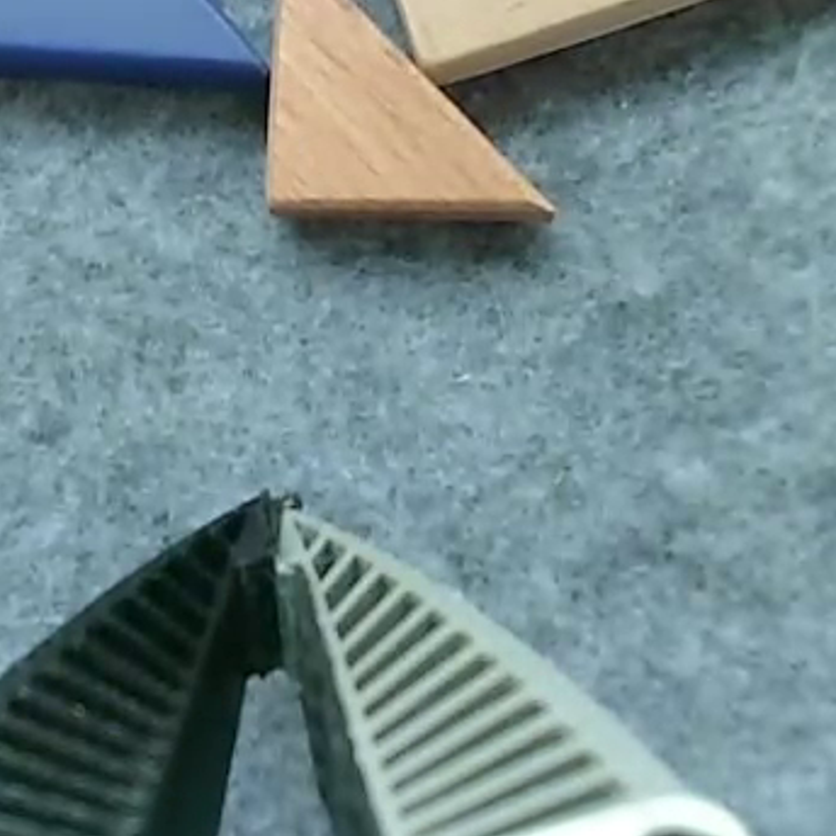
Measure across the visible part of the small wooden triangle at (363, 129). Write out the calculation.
Actual span ~ 2.3 cm
Opposite edges: (279, 213), (422, 73)
Span in the image = sqrt((422 - 279)**2 + (213 - 73)**2) = 200 px
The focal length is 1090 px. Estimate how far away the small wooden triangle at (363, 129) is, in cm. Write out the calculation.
Depth = focal length * actual span / span in the image = 1090 * 2.3 / 200 = 12.5 cm
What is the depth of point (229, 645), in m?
0.113
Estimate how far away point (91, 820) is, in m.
0.083
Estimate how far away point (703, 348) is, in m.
0.131
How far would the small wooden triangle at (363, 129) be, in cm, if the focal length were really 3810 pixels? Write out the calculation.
Depth = focal length * actual span / span in the image = 3810 * 2.3 / 200 = 43.8 cm
